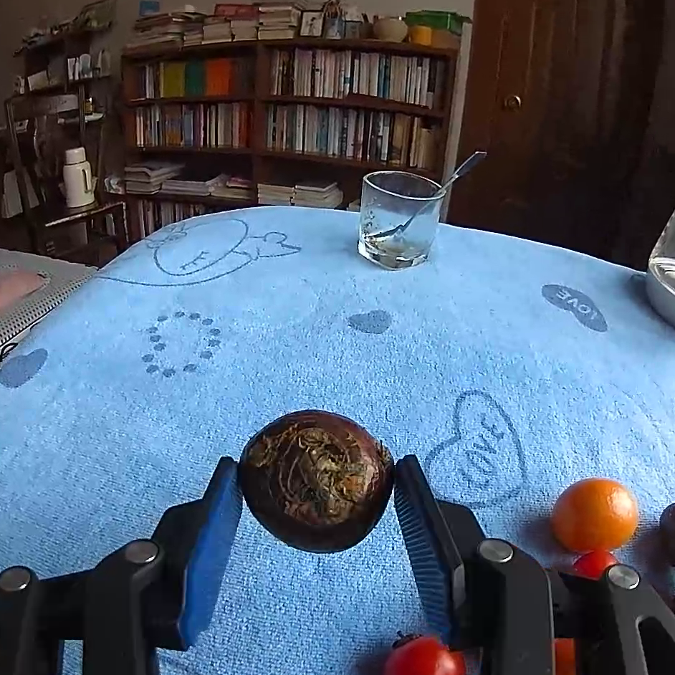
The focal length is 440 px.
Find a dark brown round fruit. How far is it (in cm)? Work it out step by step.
Pixel: (316, 478)
Edges: (260, 431), (373, 528)
Apparent size = √((373 − 260)² + (528 − 431)²) = 149 px
Actual size ≈ 4.0 cm
Distance from the camera = focal length × actual size / apparent size = 440 × 4.0 / 149 = 11.8 cm
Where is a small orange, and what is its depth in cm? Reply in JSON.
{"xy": [595, 514], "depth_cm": 15.8}
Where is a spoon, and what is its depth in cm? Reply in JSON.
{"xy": [471, 161], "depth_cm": 32.7}
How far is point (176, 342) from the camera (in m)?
0.272
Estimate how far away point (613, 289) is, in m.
0.412
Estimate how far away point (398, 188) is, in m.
0.405
